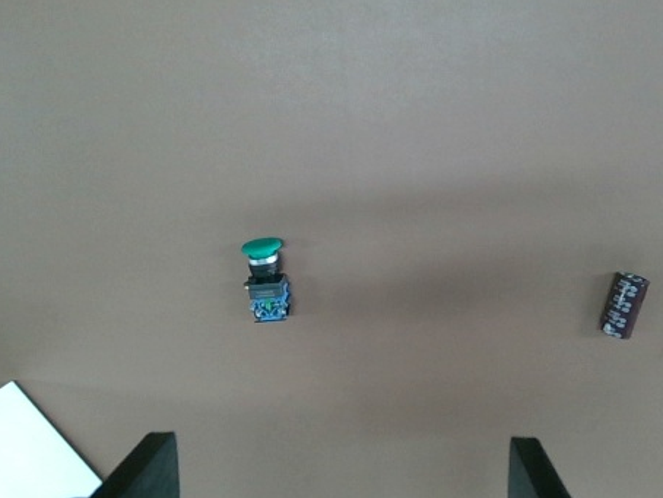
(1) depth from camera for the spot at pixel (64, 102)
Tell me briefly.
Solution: Depth: 56.0 cm.
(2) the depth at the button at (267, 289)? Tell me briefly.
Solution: 55.2 cm, roughly.
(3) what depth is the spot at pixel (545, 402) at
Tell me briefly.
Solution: Approximately 58.1 cm.
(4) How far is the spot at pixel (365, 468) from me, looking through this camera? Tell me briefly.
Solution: Close to 62.3 cm.
